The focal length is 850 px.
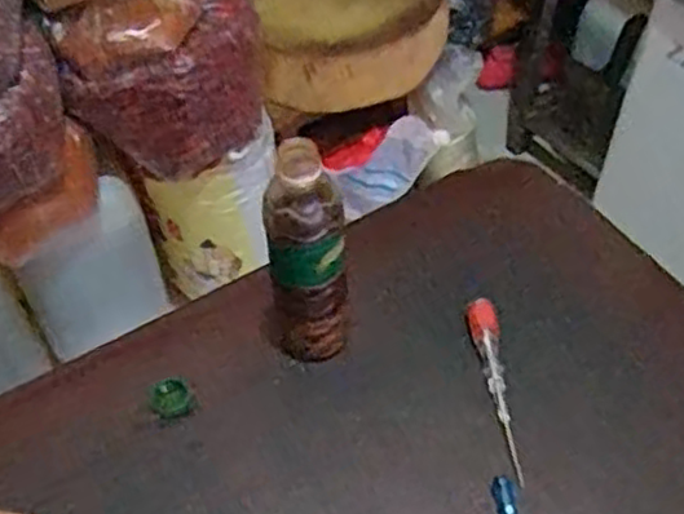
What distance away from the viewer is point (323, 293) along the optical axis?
66.3cm

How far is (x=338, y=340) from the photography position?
2.344 ft

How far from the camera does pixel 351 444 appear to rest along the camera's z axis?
2.198 ft

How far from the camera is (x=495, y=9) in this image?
2.069 m

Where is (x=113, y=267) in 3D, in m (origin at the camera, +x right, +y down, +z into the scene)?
(-0.352, 0.017, 1.295)

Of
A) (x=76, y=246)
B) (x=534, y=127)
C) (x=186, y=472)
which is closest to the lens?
(x=186, y=472)

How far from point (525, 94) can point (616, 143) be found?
0.694m

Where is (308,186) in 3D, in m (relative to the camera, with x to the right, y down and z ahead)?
(-0.024, -0.049, 0.592)

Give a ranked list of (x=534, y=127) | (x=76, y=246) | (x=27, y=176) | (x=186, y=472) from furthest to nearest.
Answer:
(x=534, y=127)
(x=76, y=246)
(x=27, y=176)
(x=186, y=472)

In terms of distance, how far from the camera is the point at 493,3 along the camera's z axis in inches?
81.23

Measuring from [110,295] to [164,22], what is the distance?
16.79 inches

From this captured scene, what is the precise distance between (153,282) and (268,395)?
27.08 inches

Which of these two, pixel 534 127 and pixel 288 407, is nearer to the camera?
pixel 288 407

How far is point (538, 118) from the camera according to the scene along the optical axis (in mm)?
1921

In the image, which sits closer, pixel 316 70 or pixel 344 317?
pixel 344 317

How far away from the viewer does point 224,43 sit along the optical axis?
1.227 meters

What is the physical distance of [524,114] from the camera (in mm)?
1962

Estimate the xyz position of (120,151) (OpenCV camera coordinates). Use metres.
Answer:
(-0.315, -0.150, 1.200)

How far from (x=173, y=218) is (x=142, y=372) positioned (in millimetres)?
680

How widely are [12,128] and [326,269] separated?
60.6 centimetres

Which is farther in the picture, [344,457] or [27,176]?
[27,176]

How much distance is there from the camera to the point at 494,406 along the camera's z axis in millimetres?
689

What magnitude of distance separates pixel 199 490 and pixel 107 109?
26.95 inches
